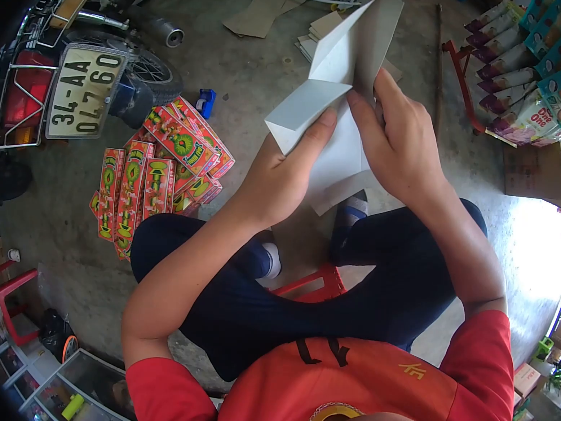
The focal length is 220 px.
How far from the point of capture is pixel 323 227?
75.5cm

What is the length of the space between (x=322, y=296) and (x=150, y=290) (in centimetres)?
45.7

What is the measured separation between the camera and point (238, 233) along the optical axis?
202 millimetres

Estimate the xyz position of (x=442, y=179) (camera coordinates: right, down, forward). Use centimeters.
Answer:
(15.0, -3.0, 16.6)

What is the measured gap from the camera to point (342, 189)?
38.8 centimetres

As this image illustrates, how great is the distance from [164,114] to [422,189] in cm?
64.9

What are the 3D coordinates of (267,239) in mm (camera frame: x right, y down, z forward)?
(-38, 88, 675)

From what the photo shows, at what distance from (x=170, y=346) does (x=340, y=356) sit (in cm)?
88.9

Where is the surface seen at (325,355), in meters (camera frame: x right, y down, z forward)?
(0.060, 0.207, 0.265)

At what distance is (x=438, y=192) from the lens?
0.543 ft

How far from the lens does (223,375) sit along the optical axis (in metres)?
0.331

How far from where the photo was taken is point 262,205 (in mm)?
187

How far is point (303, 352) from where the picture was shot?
0.283 metres

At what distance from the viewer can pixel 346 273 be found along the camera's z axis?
0.755m

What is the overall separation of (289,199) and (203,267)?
0.369ft

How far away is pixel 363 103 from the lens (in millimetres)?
174
